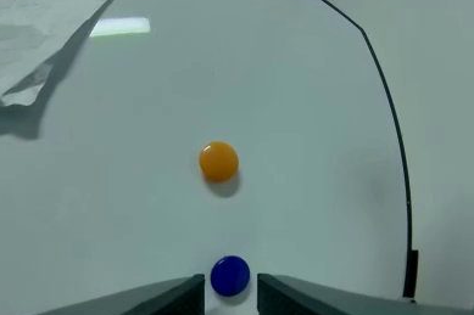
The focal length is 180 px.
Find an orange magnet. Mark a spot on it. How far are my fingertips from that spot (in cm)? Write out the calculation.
Where the fingertips would meet: at (244, 268), depth ~ 11.0 cm
Orange magnet: at (219, 159), depth ~ 12.7 cm
Ahead = object depth - fingertip depth = 12.7 - 11.0 = 1.7 cm
Right of the fingertips ~ -1.6 cm
Down from the fingertips ~ -7.0 cm
Straight-line distance = sqrt(ahead**2 + right**2 + down**2) = sqrt(1.7**2 + (-1.6)**2 + (-7.0)**2) = 7.4 cm
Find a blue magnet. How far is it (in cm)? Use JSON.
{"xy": [230, 277], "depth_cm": 12.0}
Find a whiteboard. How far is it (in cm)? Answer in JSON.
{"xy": [302, 79], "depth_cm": 19.3}
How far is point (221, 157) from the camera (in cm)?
12.8
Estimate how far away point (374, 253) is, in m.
0.197
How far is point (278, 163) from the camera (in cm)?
15.7
